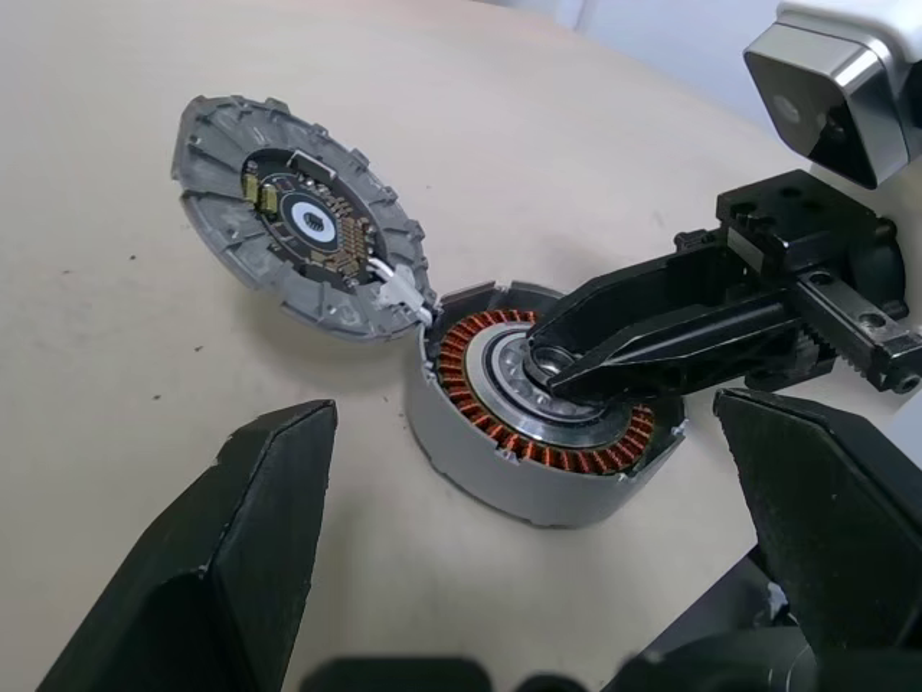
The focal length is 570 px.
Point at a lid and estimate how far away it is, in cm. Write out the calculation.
Pixel: (290, 208)
Edge pixels: (179, 134), (432, 305)
Size in the image = sqrt((432 - 179)^2 + (305 - 134)^2) = 305 px
Real size: about 8.2 cm
Distance = focal length * real size / size in the image = 570 * 8.2 / 305 = 15.3 cm
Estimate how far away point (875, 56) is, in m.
0.120
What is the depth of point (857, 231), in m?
0.151
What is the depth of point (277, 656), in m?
0.072
